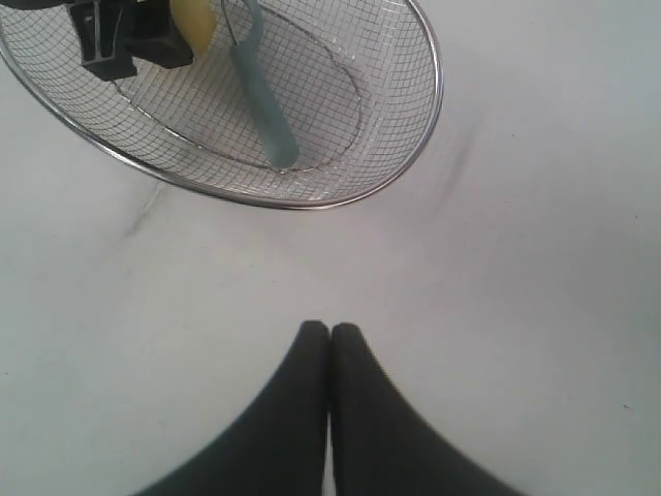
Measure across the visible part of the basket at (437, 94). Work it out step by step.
Real span ≈ 25.6 cm
Opposite edges: (43, 105), (441, 105)
Apparent span = 441 − 43 = 398 px
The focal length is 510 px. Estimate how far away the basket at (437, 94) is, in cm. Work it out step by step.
Depth = focal length × real span / apparent span = 510 × 25.6 / 398 = 32.8 cm
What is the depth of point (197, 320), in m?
0.359
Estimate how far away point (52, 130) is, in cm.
38.0
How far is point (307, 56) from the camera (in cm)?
41.3
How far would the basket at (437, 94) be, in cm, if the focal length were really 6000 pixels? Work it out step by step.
Depth = focal length × real span / apparent span = 6000 × 25.6 / 398 = 385.9 cm
